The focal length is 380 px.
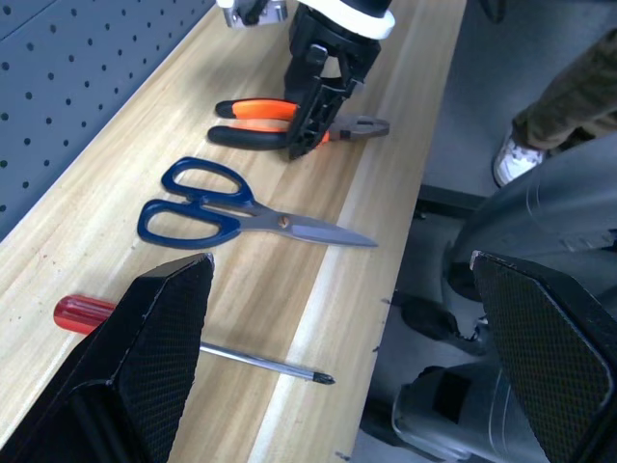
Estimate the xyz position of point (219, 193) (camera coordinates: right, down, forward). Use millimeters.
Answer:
(-69, -32, 294)

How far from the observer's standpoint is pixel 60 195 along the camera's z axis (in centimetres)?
29.3

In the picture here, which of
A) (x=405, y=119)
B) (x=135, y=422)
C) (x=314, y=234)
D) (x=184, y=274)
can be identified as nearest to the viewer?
(x=135, y=422)

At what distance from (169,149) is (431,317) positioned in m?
0.67

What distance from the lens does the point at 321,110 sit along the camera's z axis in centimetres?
27.9

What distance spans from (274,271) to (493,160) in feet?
3.46

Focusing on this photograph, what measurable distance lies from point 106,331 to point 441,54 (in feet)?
1.40

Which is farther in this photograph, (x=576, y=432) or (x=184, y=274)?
(x=184, y=274)

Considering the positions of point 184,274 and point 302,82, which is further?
point 302,82

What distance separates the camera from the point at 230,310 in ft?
0.82

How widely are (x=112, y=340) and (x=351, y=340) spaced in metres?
0.19

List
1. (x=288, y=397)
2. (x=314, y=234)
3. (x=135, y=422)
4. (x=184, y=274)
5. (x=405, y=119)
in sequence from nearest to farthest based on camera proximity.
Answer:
1. (x=135, y=422)
2. (x=184, y=274)
3. (x=288, y=397)
4. (x=314, y=234)
5. (x=405, y=119)

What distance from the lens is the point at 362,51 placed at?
24.9 cm

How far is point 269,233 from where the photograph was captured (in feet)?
0.93

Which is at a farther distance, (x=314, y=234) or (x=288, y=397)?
(x=314, y=234)

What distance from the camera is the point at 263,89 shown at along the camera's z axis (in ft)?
1.16

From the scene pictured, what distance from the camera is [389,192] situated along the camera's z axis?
301 mm

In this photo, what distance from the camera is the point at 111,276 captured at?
0.26m

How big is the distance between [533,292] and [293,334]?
0.18 meters

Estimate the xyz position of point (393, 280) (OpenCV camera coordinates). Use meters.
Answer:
(0.059, 0.032, 0.264)

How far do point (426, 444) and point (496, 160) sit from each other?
911 millimetres

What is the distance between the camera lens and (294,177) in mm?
309

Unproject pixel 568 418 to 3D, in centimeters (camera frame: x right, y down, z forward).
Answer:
(4.5, 3.2, 6.5)
